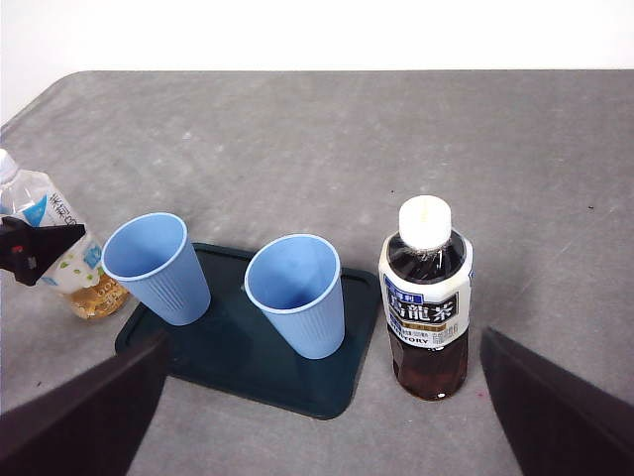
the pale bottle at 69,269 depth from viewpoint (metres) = 0.45
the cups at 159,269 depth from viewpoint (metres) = 0.40
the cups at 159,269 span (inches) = 5
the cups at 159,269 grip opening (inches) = 3
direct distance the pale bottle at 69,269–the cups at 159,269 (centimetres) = 11
